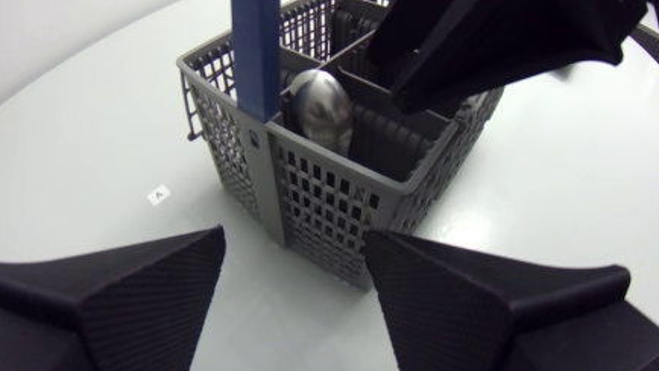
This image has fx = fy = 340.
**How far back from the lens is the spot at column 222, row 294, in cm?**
21.4

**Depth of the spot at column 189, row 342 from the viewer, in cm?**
8.2

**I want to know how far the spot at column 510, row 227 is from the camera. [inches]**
9.8

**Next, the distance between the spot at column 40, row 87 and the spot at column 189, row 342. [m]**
0.509

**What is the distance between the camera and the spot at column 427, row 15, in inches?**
6.1

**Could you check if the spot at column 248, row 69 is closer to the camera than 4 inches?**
No.

